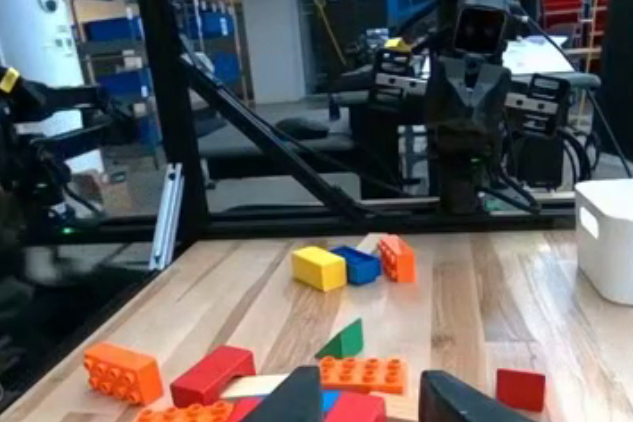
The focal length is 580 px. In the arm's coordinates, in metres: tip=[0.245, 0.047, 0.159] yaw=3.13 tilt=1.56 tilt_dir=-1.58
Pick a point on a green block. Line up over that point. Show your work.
Green block: pixel (346, 344)
Where the gripper would land: below the image
Offset right in the image ~ -0.005 m
Offset up in the image ~ 0.319 m
Image right, in the arm's axes = (cos(yaw), sin(yaw)) = (cos(3.13), sin(3.13)) = (-1.000, 0.012)
Image up, in the arm's axes = (-sin(yaw), cos(yaw)) = (-0.012, -1.000)
Move = offset right * image right + offset up * image up = -0.005 * (-1.000, 0.012) + 0.319 * (-0.012, -1.000) = (0.001, -0.319) m
New position = tip + move = (0.245, 0.047) + (0.001, -0.319) = (0.246, -0.272) m
Distance to move = sqrt(0.001**2 + (-0.319)**2) = 0.319 m
Already lined up (within 0.02 m)? 0.319 >= 0.02, so no
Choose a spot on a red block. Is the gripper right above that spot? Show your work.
Red block: pixel (227, 363)
Where the gripper would land: below the image
Offset right in the image ~ -0.091 m
Offset up in the image ~ 0.278 m
Image right, in the arm's axes = (cos(yaw), sin(yaw)) = (cos(3.13), sin(3.13)) = (-1.000, 0.012)
Image up, in the arm's axes = (-sin(yaw), cos(yaw)) = (-0.012, -1.000)
Move = offset right * image right + offset up * image up = -0.091 * (-1.000, 0.012) + 0.278 * (-0.012, -1.000) = (0.088, -0.279) m
New position = tip + move = (0.245, 0.047) + (0.088, -0.279) = (0.333, -0.232) m
Distance to move = sqrt(0.088**2 + (-0.279)**2) = 0.293 m
Lined up (within 0.02 m)? 0.293 >= 0.02, so no
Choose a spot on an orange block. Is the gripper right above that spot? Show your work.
Orange block: pixel (124, 369)
Where the gripper would land: below the image
Offset right in the image ~ -0.168 m
Offset up in the image ~ 0.282 m
Image right, in the arm's axes = (cos(yaw), sin(yaw)) = (cos(3.13), sin(3.13)) = (-1.000, 0.012)
Image up, in the arm's axes = (-sin(yaw), cos(yaw)) = (-0.012, -1.000)
Move = offset right * image right + offset up * image up = -0.168 * (-1.000, 0.012) + 0.282 * (-0.012, -1.000) = (0.165, -0.284) m
New position = tip + move = (0.245, 0.047) + (0.165, -0.284) = (0.410, -0.237) m
Distance to move = sqrt(0.165**2 + (-0.284)**2) = 0.328 m
Lined up (within 0.02 m)? 0.328 >= 0.02, so no
